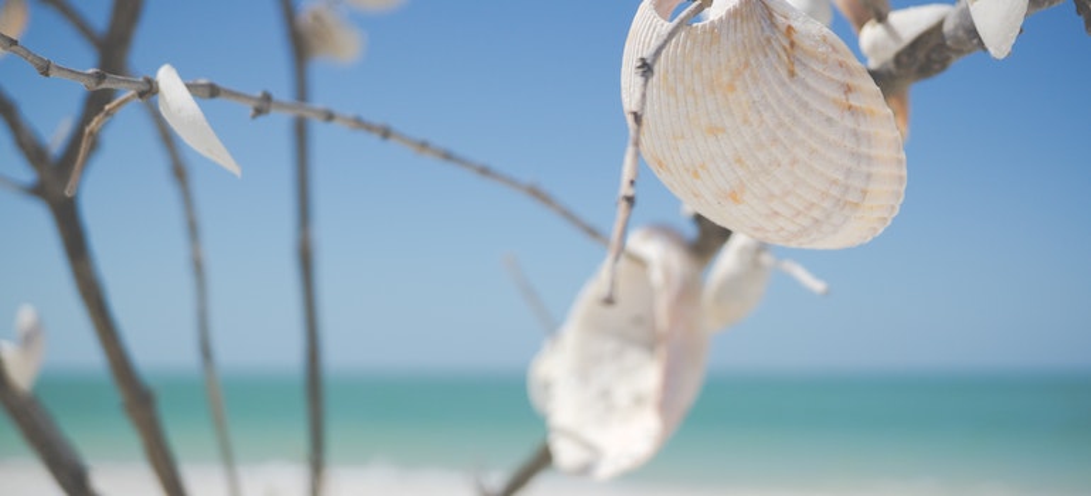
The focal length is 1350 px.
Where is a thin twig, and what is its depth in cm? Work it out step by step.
Location: (92, 136)
Opposite edges: (64, 193), (131, 91)
Size in the image = sqrt((131 - 64)**2 + (193 - 91)**2) = 122 px
True size ~ 2.8 cm
Distance from the camera = focal length * true size / size in the image = 1350 * 2.8 / 122 = 31.0 cm
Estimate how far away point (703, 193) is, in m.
0.336
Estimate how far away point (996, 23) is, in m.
0.328
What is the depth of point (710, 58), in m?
0.323
